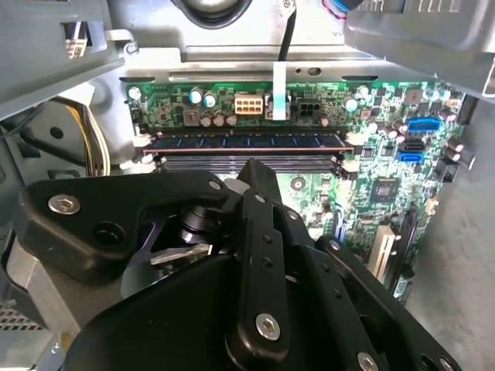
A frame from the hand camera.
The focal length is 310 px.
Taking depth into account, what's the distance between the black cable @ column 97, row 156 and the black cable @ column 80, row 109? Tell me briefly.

I get 38 millimeters.

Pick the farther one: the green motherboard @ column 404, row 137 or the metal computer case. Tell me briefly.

The green motherboard is further.

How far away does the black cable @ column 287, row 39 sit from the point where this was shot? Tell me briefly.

About 188 millimeters from the camera.

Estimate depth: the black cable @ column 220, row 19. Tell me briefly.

Somewhere near 196 millimeters.

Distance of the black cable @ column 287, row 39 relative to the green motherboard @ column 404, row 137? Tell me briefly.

Estimated: 107 millimeters.

